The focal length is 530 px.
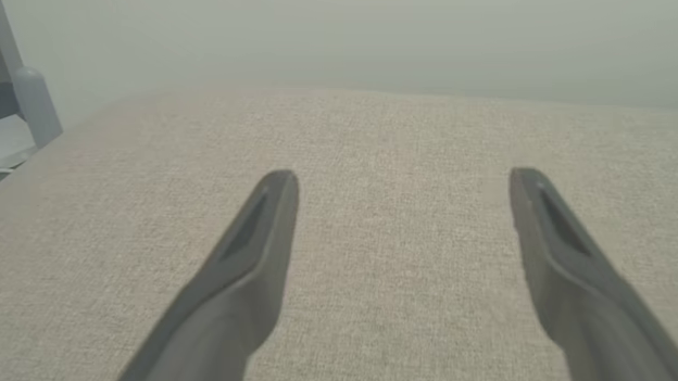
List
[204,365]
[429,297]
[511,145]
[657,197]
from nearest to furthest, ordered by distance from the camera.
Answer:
[204,365] < [429,297] < [657,197] < [511,145]

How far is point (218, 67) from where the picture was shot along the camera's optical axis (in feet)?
2.487

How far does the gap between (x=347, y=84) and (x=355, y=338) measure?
546 mm

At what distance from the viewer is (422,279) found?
10.04 inches

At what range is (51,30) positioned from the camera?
2.527 feet

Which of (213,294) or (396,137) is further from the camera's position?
(396,137)

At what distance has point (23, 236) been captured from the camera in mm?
312

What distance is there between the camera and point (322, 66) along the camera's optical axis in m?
0.729

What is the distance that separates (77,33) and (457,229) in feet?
2.242

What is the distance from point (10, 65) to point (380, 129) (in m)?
0.674

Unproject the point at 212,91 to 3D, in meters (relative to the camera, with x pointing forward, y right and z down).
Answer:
(0.468, -0.106, -0.085)

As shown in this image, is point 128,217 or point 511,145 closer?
point 128,217

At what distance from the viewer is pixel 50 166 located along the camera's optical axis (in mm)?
379

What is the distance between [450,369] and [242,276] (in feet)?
0.523

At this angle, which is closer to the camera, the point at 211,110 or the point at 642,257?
the point at 642,257

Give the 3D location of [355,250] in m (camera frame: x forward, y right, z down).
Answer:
(0.275, 0.009, 0.030)

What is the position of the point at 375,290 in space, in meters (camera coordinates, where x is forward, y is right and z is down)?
(0.252, 0.017, 0.046)

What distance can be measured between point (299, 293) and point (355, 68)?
0.515 meters

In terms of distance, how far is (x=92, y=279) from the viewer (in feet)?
0.908

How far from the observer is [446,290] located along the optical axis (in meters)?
0.248

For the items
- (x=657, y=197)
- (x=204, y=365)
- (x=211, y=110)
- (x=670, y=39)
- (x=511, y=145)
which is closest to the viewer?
(x=204, y=365)

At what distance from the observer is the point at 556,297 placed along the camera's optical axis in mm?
77

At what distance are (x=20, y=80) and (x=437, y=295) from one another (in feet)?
2.583
